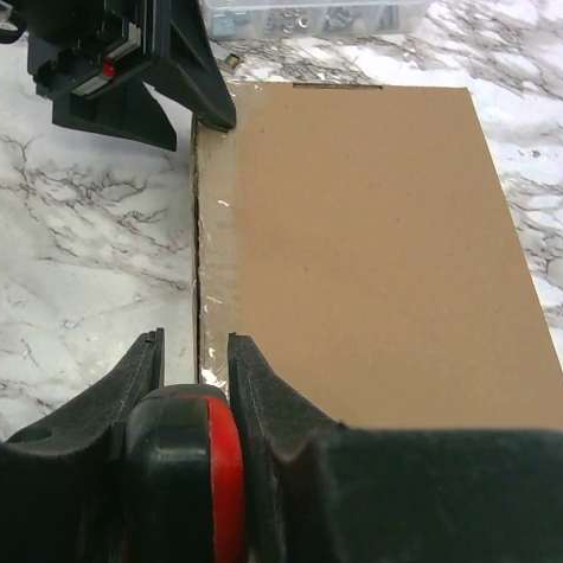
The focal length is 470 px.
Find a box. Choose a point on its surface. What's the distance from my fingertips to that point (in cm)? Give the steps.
Where the fingertips would meet: at (202, 349), depth ≈ 14.9 cm
Box: at (360, 249), depth ≈ 25.1 cm
Ahead = object depth - fingertip depth = 25.1 - 14.9 = 10.2 cm
Right of the fingertips ≈ 8.2 cm
Down from the fingertips ≈ -4.0 cm
Straight-line distance = √(ahead² + right² + down²) = √(10.2² + 8.2² + (-4.0)²) = 13.7 cm
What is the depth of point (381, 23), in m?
0.405
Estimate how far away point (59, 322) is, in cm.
28.8
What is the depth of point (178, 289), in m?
0.303
